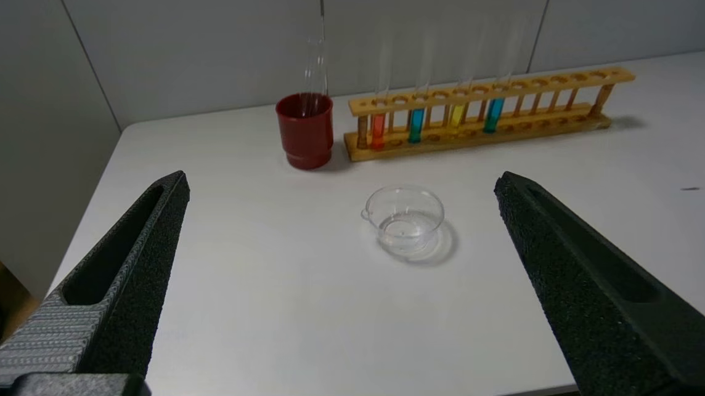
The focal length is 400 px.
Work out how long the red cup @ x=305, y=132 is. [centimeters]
11

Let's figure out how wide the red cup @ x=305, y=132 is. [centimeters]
7

